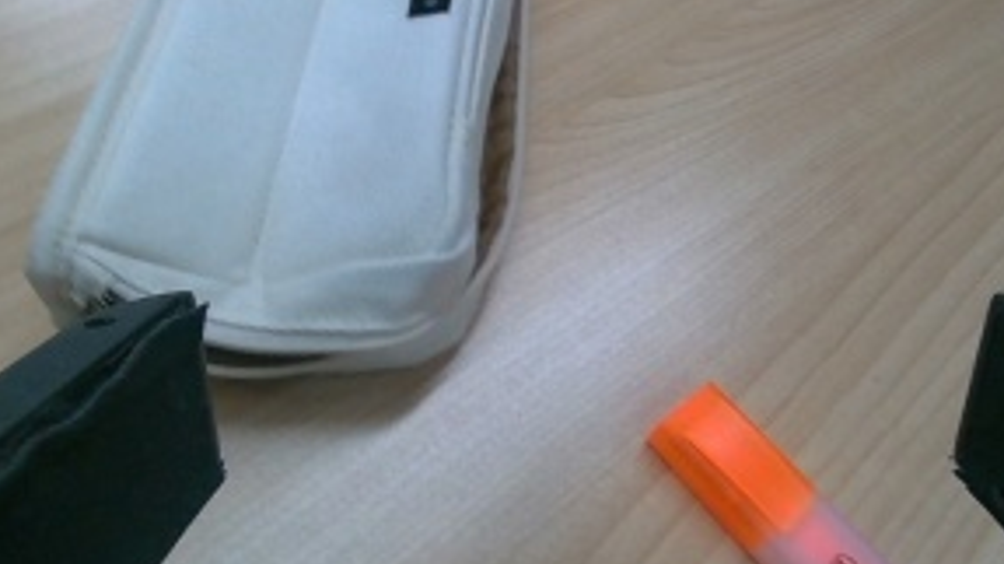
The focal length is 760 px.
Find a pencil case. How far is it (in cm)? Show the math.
Location: (288, 176)
Opposite edges: (75, 143), (519, 143)
Size in pixels = 519 − 75 = 444 px
Physical size ≈ 12.6 cm
Depth = focal length × physical size / size in pixels = 760 × 12.6 / 444 = 21.6 cm
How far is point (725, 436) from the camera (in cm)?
19.7
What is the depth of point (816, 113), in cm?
28.0
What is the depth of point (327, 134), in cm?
20.8
